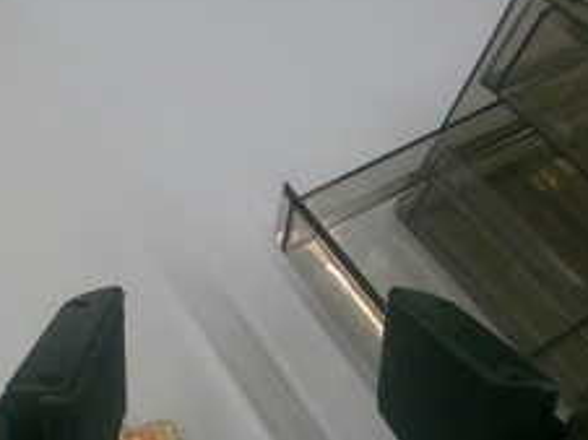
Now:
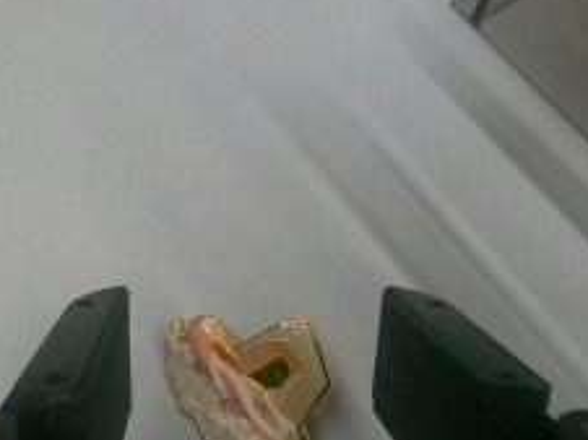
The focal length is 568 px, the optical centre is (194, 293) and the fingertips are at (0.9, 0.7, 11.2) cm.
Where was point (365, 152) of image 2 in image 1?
[230, 316]
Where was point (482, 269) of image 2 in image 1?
[295, 398]
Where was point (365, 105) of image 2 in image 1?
[233, 285]
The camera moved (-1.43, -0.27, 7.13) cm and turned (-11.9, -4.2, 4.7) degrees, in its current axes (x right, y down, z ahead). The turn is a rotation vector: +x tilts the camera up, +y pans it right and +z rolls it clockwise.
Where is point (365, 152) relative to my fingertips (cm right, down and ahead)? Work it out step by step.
Match in image 1: (230, 316)
Lens distortion: small
Corrected for the turn = (230, 316) rotated by (11.9, 4.2, -4.7) degrees = (270, 192)
Disparity in x = 270 − 365 = -95 px
Pixels from centre = 270 − 194 = 76 px
Depth = (focal length × move right − pixels from centre × move ahead) / disparity = (568 × (-1.43) − 76 × 7.13) / (-95) = (-812.24 − 541.88) / (-95) = -1354.12 / (-95) = 14.3 cm
Right of the camera = (x − centre x) × depth / focal length = (365 − 194) × 14.3 / 568 = 4.3 cm
Down from the camera = (y − centre y) × depth / focal length = (152 − 293) × 14.3 / 568 = -3.5 cm
Offset = (right, down, depth) − fingertips = (4.3, -3.5, 14.3) − (0.9, 0.7, 11.2) = (3.4, -4.2, 3.1) cm
Between the fingers? no
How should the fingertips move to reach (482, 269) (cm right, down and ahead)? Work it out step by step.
Match in image 1: (295, 398)
Lens distortion: small
Corrected for the turn = (295, 398) rotated by (11.9, 4.2, -4.7) degrees = (340, 269)
Disparity in x = 340 − 482 = -142 px
Pixels from centre = 340 − 194 = 146 px
Depth = (focal length × move right − pixels from centre × move ahead) / disparity = (568 × (-1.43) − 146 × 7.13) / (-142) = (-812.24 − 1040.98) / (-142) = -1853.22 / (-142) = 13.1 cm
Right of the camera = (x − centre x) × depth / focal length = (482 − 194) × 13.1 / 568 = 6.6 cm
Down from the camera = (y − centre y) × depth / focal length = (269 − 293) × 13.1 / 568 = -0.6 cm
Offset = (right, down, depth) − fingertips = (6.6, -0.6, 13.1) − (0.9, 0.7, 11.2) = (5.7, -1.3, 1.9) cm
Between the fingers? no
